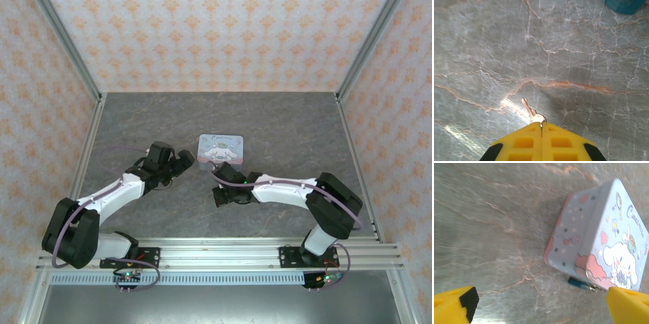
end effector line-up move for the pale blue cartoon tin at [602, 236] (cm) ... right: 6.7 / up: 1.6
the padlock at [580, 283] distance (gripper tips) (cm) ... 13.7
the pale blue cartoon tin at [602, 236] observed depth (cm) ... 14.6
